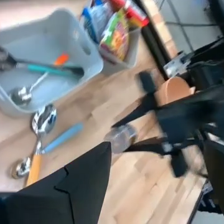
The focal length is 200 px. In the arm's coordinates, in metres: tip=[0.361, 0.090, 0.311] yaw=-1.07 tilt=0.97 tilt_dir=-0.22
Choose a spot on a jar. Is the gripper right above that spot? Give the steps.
Jar: pixel (121, 137)
Going straight down, the gripper lands at: (11, 169)
Gap right in the picture ≈ 0.125 m
Gap up in the picture ≈ 0.053 m
Picture right, in the arm's axes = (cos(yaw), sin(yaw)) = (cos(-1.07), sin(-1.07)) = (0.480, -0.877)
Picture up, in the arm's axes = (-sin(yaw), cos(yaw)) = (0.877, 0.480)
Move = gap right × picture right + gap up × picture up = 0.125 × (0.480, -0.877) + 0.053 × (0.877, 0.480) = (0.106, -0.084) m
New position = tip + move = (0.361, 0.090) + (0.106, -0.084) = (0.467, 0.006) m
Distance to move = √(0.106² + (-0.084)²) = 0.135 m
Lined up (within 0.02 m)? 0.135 ≥ 0.02, so no
